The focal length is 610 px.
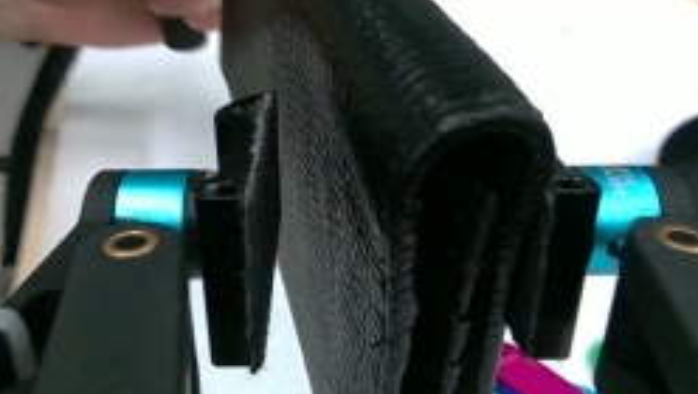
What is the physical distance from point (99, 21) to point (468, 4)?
1.080 ft

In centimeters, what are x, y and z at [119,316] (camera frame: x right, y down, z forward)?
(-2.3, 1.2, 6.1)

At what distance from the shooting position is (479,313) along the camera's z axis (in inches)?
3.27

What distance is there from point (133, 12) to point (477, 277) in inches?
11.71

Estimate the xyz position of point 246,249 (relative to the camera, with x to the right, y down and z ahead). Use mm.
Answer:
(-14, 7, 82)

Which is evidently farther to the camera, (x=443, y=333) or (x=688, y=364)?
(x=443, y=333)

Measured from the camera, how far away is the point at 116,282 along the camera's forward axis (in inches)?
2.62

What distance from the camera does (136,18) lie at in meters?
0.325

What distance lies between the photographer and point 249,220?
0.083m

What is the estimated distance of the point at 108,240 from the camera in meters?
0.074

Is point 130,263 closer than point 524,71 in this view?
Yes

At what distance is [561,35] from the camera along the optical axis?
18.73 inches

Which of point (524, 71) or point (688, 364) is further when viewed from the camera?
point (524, 71)

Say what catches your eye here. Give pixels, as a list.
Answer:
- textured pouch [375,164]

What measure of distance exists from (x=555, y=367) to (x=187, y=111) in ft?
0.918

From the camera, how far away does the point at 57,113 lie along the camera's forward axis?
0.410 m

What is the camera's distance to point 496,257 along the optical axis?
7.9 cm

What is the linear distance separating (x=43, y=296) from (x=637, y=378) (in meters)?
0.075
